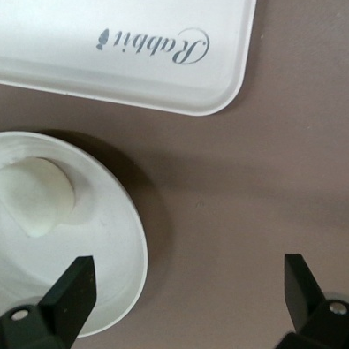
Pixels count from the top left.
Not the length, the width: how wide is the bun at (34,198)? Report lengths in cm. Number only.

5.2

